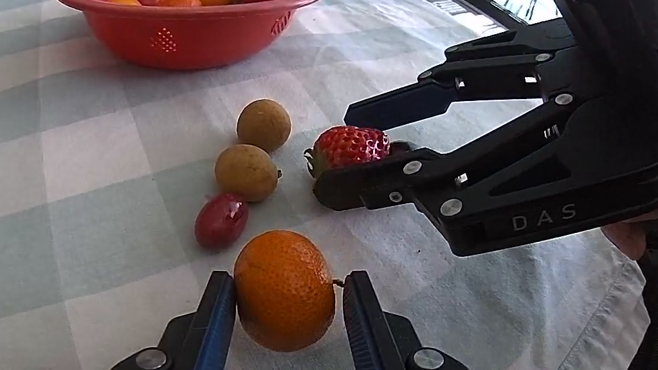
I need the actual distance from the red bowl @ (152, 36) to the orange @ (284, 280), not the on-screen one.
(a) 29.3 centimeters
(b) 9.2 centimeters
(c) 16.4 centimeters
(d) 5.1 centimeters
(c) 16.4 centimeters
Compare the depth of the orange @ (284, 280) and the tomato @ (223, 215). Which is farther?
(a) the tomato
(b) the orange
(a) the tomato
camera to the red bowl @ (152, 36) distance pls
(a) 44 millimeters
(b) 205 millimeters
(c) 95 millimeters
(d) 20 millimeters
(b) 205 millimeters
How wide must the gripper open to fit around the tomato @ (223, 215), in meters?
0.019 meters
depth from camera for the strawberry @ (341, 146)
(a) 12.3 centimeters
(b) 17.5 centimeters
(b) 17.5 centimeters
